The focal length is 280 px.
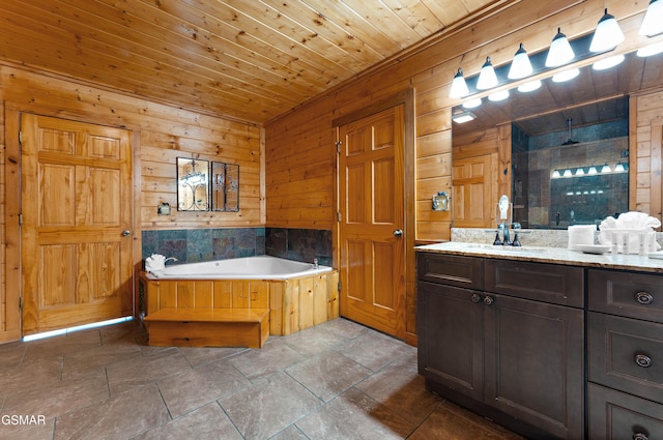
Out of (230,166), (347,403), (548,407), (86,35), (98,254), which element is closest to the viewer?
(548,407)

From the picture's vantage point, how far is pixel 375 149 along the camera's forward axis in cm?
268

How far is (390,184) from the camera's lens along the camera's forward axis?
2.56 meters

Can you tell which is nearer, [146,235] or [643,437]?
[643,437]

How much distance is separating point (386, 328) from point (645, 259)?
1.81 metres

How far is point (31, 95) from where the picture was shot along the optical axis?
8.64 ft

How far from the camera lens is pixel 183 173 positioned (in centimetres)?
349

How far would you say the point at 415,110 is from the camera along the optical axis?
7.74 feet

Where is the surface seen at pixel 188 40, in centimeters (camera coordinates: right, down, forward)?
(-113, -142, 224)

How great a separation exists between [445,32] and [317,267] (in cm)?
236

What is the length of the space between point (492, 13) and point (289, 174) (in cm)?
259

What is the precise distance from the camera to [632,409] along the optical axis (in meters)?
1.08

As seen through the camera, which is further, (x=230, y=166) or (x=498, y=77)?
(x=230, y=166)

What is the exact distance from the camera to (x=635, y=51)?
1.47 metres

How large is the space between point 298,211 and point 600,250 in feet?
9.25

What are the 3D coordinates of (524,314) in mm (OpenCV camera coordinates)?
(910, 444, 1331)

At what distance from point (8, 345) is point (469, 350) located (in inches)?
144

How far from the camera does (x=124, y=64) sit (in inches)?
101

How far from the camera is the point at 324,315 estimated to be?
115 inches

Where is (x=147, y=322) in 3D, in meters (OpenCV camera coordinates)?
(-1.56, 0.87, 2.39)

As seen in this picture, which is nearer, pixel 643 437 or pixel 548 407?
pixel 643 437

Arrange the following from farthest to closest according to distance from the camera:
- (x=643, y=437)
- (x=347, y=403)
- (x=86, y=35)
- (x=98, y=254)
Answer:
1. (x=98, y=254)
2. (x=86, y=35)
3. (x=347, y=403)
4. (x=643, y=437)

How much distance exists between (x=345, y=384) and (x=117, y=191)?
3018 millimetres
